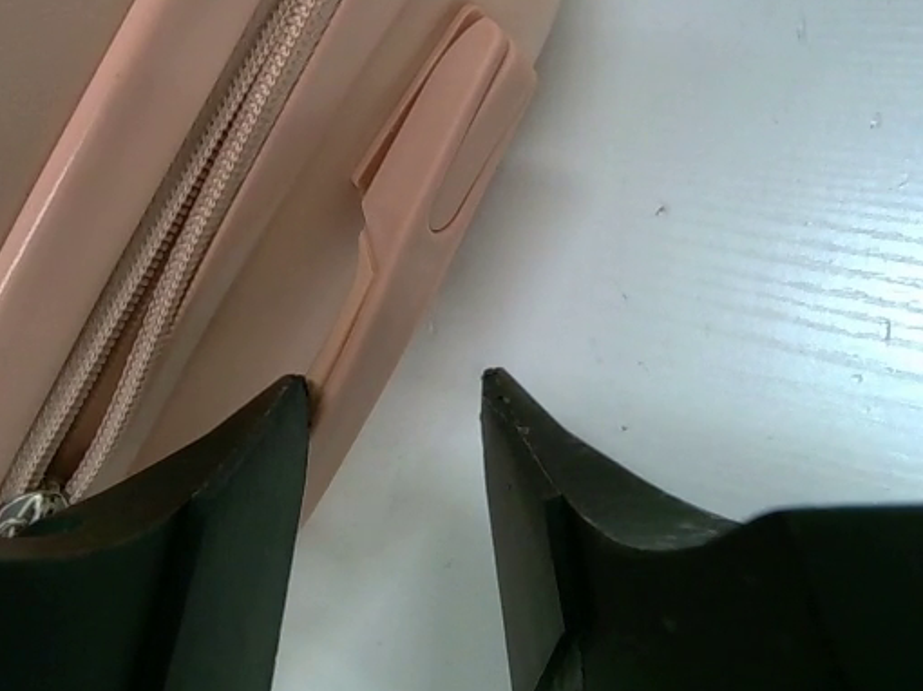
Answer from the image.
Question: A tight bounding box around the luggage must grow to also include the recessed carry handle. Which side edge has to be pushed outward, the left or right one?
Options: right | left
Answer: right

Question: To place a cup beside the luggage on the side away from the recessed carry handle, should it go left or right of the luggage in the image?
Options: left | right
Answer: left

